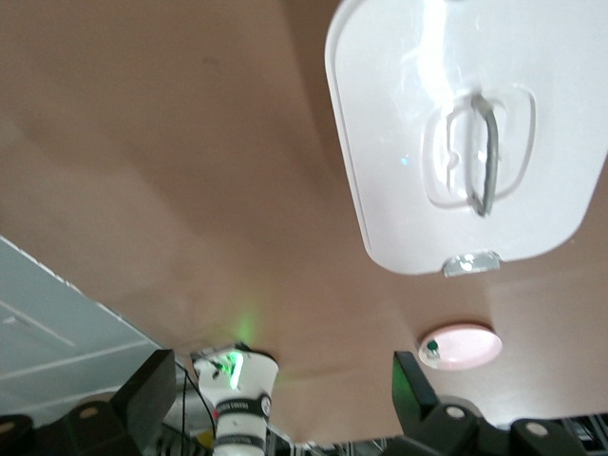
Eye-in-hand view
Q: how about the surface at x=454, y=405, is it farther than 20 centimetres from the camera
Answer yes or no.
A: No.
Q: In this picture, how far from the camera is the surface at x=251, y=395?
A: About 81.7 centimetres.
Q: What depth would a depth sensor at the camera report for the surface at x=377, y=50?
A: About 27.6 centimetres.
Q: please estimate depth for the surface at x=256, y=22
A: About 40.4 centimetres.
Q: How far off is the surface at x=296, y=312 from whoever took this picture?
A: About 77.4 centimetres.
